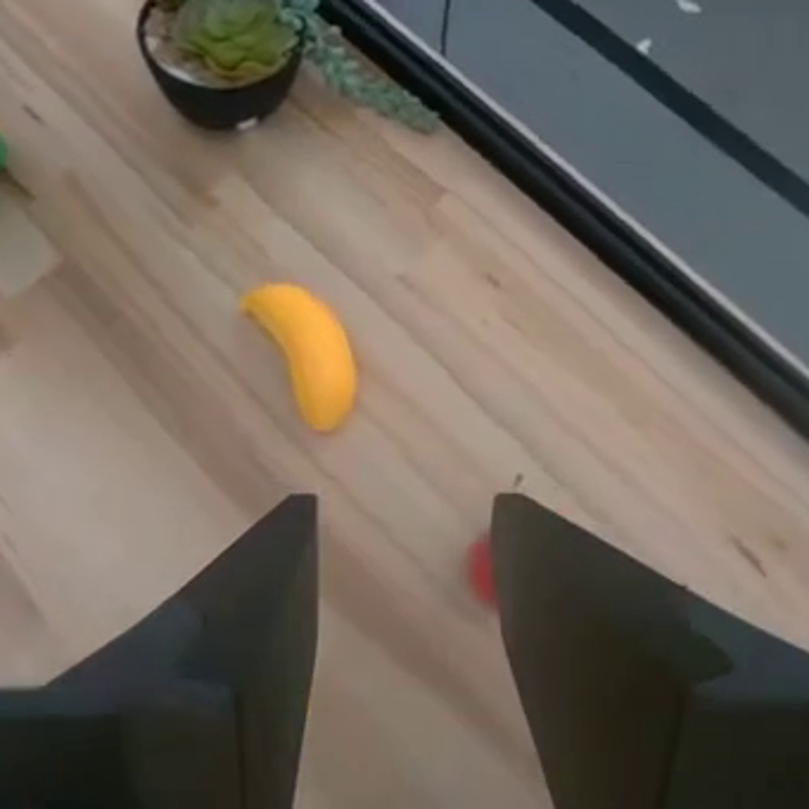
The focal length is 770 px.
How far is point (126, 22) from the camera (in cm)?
53.7
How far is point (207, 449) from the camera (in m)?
0.434
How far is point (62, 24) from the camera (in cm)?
53.3
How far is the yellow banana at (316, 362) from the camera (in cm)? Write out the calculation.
Real span ≈ 8.9 cm
Endpoints: (272, 282), (347, 417)
Span in pixels = √((347 − 272)² + (417 − 282)²) = 154 px
Distance from the camera = focal length × real span ÷ span in pixels = 770 × 8.9 ÷ 154 = 44.5 cm
